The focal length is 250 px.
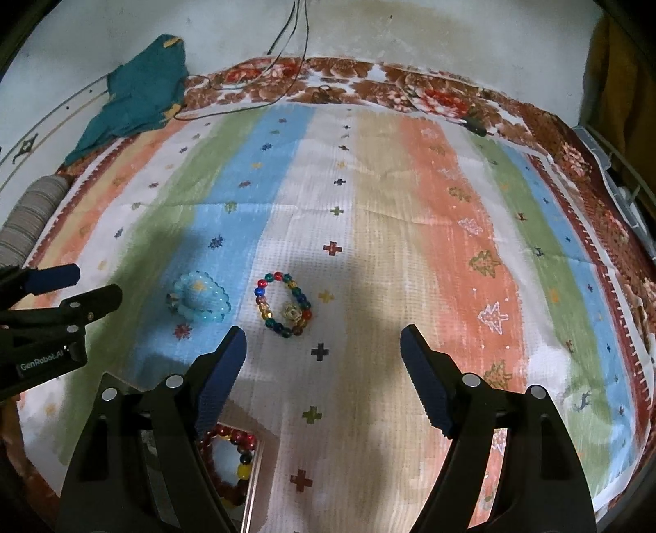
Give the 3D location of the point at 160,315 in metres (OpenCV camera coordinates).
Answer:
(-0.180, 0.052, 0.226)

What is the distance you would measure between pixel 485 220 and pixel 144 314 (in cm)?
46.2

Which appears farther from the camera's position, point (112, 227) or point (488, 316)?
point (112, 227)

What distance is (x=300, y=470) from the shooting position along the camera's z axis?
148 mm

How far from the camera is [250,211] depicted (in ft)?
1.03

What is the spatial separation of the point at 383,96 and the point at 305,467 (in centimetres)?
78.9

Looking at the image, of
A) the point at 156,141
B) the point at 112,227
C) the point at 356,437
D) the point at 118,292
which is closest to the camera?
the point at 118,292

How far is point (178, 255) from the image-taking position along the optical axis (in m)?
0.27

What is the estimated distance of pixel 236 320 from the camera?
0.753 feet

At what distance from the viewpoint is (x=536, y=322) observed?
224 mm

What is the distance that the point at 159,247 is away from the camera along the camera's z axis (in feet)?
0.91

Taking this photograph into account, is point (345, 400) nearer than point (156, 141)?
Yes

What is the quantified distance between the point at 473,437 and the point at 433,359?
0.04 meters

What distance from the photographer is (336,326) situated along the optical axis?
0.23 meters

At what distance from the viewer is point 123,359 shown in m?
0.19

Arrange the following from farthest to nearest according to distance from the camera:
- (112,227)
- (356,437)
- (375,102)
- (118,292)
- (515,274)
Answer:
(375,102)
(112,227)
(515,274)
(356,437)
(118,292)

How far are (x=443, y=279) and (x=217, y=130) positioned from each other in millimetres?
535

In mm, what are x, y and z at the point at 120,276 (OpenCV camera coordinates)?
(-268, 12, 246)

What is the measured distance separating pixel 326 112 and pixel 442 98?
38.3 centimetres

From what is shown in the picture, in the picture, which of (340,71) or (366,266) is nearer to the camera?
(366,266)

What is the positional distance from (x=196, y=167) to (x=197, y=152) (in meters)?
0.06

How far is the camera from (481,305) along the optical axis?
0.24 metres

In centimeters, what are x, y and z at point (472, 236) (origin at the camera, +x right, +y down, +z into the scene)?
(19.2, -4.2, 29.4)
